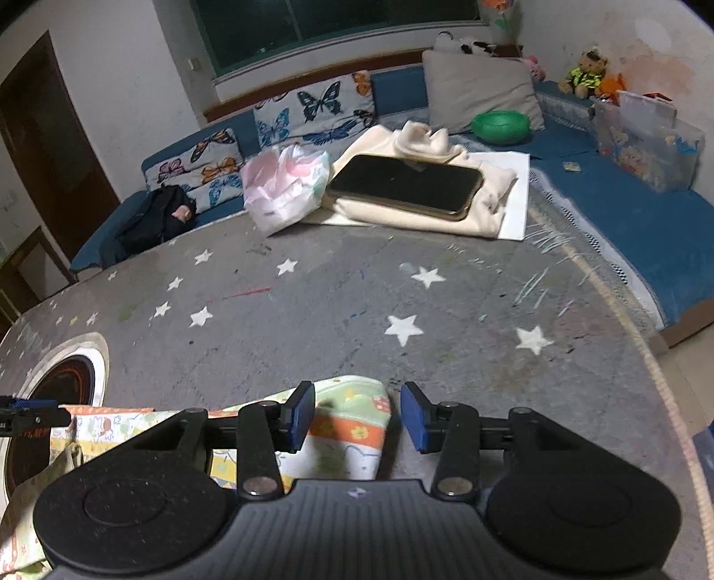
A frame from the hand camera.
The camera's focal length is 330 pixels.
Between the surface at [331, 476] and the star-patterned grey table at pixel [339, 295], the one that comes first in depth is the surface at [331, 476].
Of the pair the surface at [390, 103] and the surface at [399, 361], the one farther out is the surface at [390, 103].
Measured from the camera, the surface at [213, 345] is 264 millimeters away.
In the comparison between the surface at [267, 101] and the surface at [600, 255], the closer to the camera is the surface at [600, 255].
